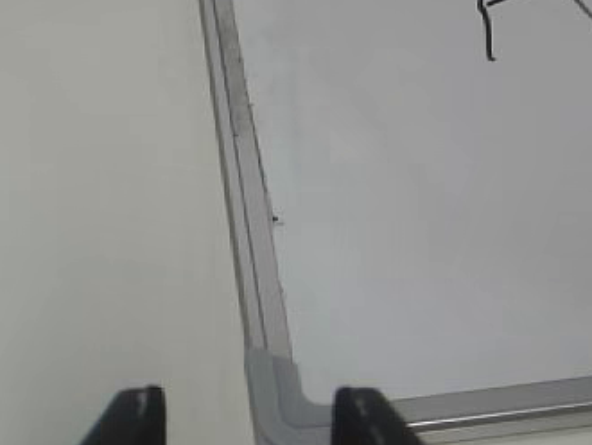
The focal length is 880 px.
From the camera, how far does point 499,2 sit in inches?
20.12

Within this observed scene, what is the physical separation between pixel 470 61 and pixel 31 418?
290 millimetres

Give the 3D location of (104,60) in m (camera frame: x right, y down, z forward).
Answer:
(-0.108, -0.092, 0.492)

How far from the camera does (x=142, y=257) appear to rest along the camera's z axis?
41.1cm

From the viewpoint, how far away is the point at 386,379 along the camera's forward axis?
1.219ft

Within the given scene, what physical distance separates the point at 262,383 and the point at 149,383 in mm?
48

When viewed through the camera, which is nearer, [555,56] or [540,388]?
[540,388]

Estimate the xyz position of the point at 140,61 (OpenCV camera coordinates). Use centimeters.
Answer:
(-8.7, -9.0, 49.0)

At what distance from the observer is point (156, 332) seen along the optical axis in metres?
0.387

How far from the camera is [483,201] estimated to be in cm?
42.6

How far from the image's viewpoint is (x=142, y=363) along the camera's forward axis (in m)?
0.378

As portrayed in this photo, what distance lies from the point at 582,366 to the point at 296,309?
0.119 metres

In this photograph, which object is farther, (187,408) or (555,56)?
(555,56)

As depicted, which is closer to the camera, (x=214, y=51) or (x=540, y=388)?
(x=540, y=388)

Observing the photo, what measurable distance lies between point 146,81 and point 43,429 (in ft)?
0.674

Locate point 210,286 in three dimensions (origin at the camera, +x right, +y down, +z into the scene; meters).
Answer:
(-0.039, 0.029, 0.401)

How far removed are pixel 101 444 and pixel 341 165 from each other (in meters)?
0.350

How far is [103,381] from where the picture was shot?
37.3cm

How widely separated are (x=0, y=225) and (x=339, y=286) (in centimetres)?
16.8

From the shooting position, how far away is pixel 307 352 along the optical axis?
1.243 ft

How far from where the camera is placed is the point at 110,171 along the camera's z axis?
442 millimetres
